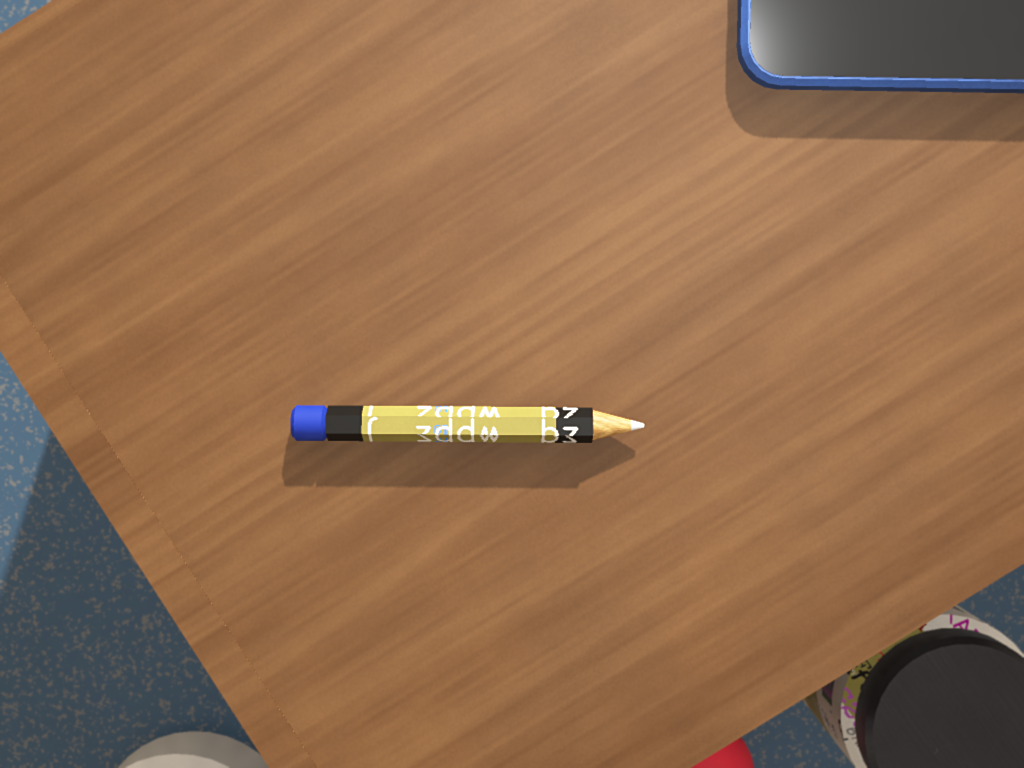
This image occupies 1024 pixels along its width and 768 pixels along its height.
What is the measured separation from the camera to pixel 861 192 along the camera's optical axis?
304mm

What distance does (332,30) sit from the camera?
0.302m

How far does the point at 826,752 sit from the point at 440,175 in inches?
12.96

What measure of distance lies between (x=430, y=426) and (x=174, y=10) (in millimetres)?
122

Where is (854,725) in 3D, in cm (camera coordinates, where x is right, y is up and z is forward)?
(11.3, -11.3, 39.9)

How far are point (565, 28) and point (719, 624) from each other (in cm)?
15.5

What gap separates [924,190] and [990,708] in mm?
177

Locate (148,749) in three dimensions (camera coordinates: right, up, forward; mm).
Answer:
(-148, -149, 492)

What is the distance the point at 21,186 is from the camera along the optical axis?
0.304 meters

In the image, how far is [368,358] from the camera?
0.306 metres

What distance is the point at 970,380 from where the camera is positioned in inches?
12.04

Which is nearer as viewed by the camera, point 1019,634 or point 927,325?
point 927,325

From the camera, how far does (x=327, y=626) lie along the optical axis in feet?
1.013

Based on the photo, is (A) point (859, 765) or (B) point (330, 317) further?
(A) point (859, 765)

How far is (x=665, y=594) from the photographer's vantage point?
30.8 centimetres

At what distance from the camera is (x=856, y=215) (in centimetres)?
30.4

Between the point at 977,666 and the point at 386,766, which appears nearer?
the point at 386,766
